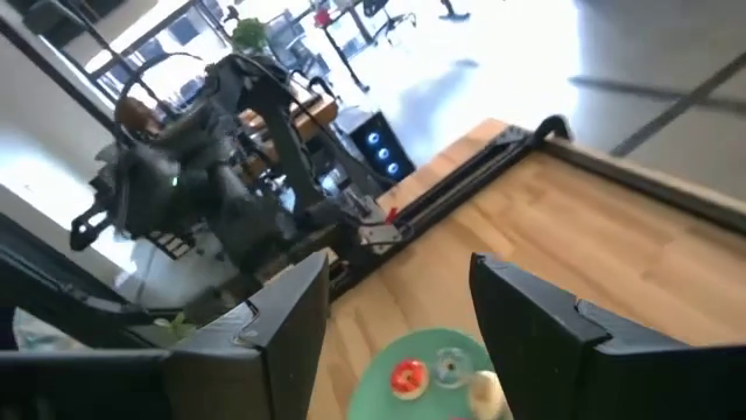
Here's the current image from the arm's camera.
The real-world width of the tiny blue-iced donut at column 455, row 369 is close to 4.5 cm.
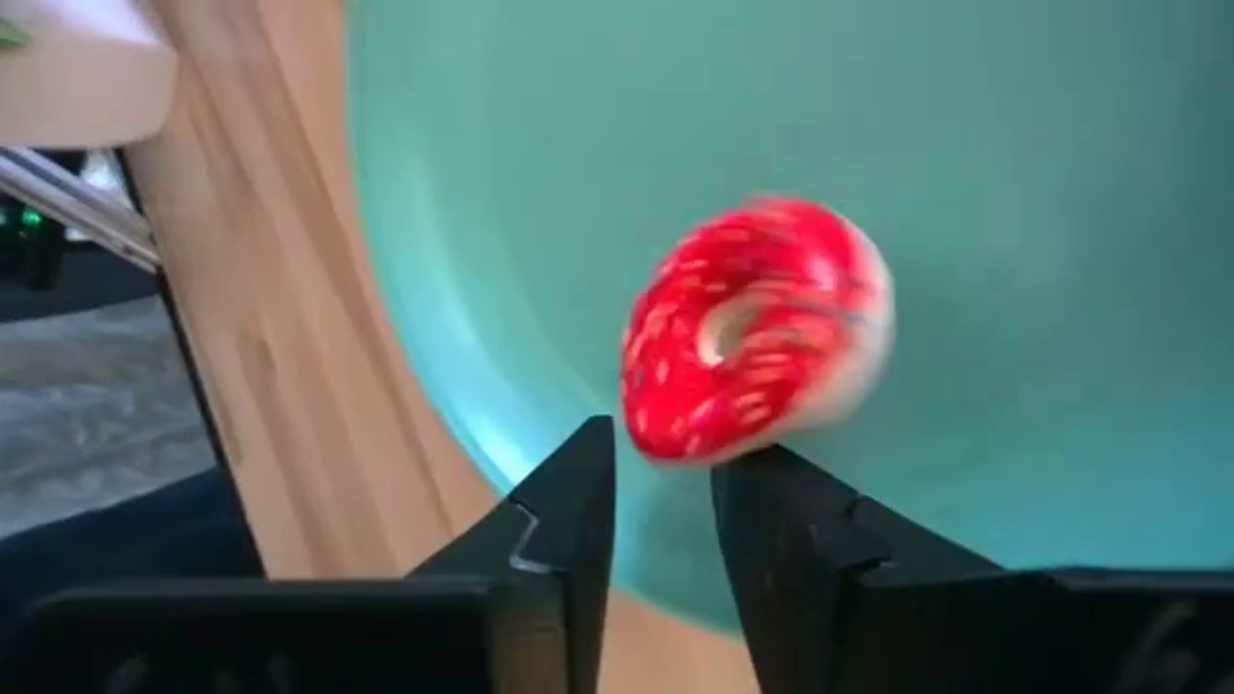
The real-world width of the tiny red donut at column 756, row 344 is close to 4.2 cm.
